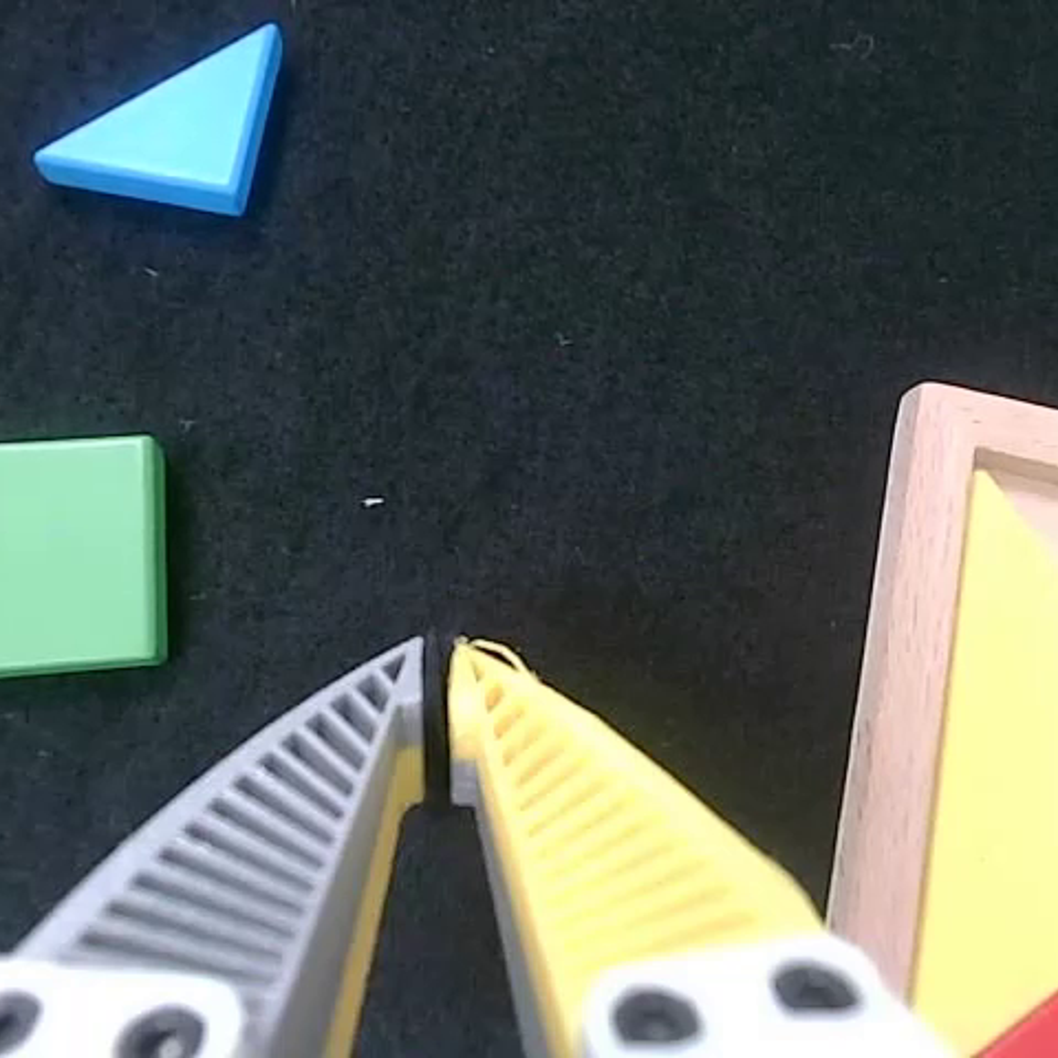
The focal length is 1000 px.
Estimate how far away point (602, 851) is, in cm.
9.6
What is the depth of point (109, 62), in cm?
18.1
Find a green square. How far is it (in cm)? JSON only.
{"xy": [38, 558], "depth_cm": 15.1}
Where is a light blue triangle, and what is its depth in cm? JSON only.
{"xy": [170, 133], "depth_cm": 17.1}
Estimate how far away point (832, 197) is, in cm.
18.2
